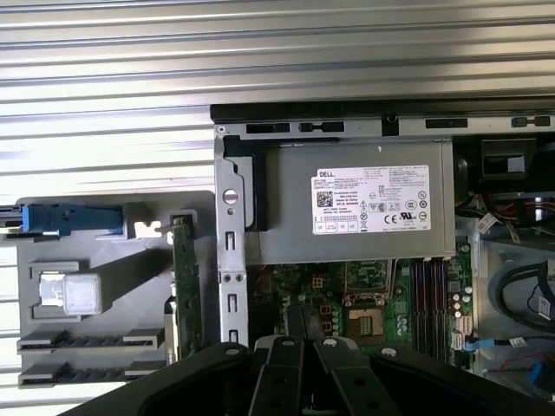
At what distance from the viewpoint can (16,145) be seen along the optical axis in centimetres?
37.5

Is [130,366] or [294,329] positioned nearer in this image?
[294,329]

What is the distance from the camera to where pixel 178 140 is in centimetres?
37.6

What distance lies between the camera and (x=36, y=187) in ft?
1.232

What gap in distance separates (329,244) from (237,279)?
0.063 m

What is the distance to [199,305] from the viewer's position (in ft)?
1.176

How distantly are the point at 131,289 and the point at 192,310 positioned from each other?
0.201ft

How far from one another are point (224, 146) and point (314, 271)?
0.655 feet

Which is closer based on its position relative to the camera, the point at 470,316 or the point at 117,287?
the point at 117,287

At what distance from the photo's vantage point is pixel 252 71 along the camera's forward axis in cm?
37.5

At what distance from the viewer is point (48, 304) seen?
36.0cm

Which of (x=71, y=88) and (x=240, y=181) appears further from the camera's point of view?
(x=71, y=88)

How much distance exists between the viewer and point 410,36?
37.4cm

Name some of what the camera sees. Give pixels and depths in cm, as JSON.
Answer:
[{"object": "ram", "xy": [420, 305], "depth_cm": 36.5}]

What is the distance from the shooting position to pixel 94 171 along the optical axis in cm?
37.6

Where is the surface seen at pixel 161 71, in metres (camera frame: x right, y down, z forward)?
(-0.128, -0.155, 0.374)

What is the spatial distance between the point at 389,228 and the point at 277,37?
26.2 cm

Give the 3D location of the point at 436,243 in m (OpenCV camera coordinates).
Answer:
(0.104, 0.021, 0.225)
